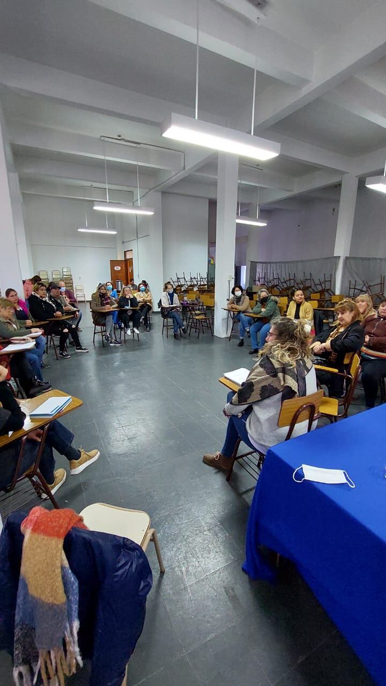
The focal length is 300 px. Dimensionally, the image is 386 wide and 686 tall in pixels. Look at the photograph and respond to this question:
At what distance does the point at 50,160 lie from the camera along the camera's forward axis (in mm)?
8266

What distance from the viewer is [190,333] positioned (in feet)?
22.5

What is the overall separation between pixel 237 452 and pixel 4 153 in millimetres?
4948

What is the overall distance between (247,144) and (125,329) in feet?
13.8

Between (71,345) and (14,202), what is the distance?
419 cm

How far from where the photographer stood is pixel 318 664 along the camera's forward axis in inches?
45.0

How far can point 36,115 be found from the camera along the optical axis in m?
5.67

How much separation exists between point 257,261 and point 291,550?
39.0ft

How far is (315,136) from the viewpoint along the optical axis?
644 cm

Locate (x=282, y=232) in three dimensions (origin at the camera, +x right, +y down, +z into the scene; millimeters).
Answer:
(3966, -4866, 13086)

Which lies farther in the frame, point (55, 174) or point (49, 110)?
point (55, 174)

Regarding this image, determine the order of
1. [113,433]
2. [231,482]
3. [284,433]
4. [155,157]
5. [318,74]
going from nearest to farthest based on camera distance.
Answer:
[284,433] < [231,482] < [113,433] < [318,74] < [155,157]

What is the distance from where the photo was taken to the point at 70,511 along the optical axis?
77 cm

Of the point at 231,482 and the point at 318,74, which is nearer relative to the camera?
the point at 231,482

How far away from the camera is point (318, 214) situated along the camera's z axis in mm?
11594

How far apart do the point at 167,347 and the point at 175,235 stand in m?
5.84

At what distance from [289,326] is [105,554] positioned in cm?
141

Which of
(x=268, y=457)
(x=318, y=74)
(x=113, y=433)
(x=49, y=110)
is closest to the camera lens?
(x=268, y=457)

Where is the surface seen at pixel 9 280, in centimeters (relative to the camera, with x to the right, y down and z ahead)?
(-274, -93, 441)

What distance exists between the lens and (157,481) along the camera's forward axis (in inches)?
83.4

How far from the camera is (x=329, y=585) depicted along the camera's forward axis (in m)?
1.03

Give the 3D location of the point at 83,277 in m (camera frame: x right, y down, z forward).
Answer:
(-4.48, -2.66, 12.12)

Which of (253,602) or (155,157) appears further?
(155,157)
